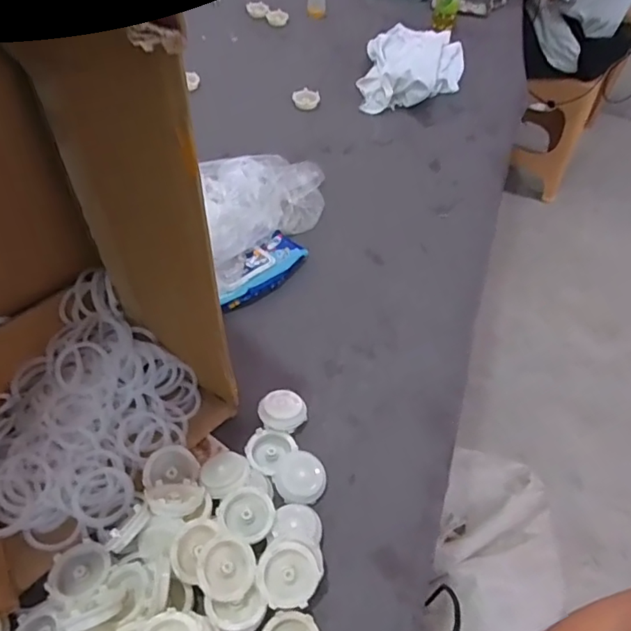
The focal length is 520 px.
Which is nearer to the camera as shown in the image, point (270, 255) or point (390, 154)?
point (270, 255)

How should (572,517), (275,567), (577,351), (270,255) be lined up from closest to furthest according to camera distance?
(275,567), (270,255), (572,517), (577,351)

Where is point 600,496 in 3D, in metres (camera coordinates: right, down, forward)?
(0.807, 0.511, 1.482)

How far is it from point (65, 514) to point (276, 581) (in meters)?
0.232

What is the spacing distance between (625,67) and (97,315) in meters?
2.356

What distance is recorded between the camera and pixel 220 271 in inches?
31.00

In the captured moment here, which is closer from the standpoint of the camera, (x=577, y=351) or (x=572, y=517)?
(x=572, y=517)

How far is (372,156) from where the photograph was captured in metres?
1.053

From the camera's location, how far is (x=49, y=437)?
0.566 metres

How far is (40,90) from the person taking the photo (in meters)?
0.418

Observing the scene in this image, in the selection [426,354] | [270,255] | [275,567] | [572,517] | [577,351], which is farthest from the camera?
[577,351]

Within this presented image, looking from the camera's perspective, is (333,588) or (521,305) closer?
(333,588)

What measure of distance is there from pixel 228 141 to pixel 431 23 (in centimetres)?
83.5

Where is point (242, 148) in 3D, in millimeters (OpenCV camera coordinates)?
(-148, -336, 1056)

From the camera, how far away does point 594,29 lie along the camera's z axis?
1745 mm

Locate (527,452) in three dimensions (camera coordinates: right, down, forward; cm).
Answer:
(64.9, 41.9, 160.3)

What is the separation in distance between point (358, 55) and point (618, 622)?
131.4 cm

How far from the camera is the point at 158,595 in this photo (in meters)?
0.479

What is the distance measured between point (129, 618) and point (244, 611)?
0.107m

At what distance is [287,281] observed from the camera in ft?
2.675

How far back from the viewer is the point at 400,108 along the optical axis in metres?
1.171

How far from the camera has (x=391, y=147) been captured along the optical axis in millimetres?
1072

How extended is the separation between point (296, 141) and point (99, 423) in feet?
2.363
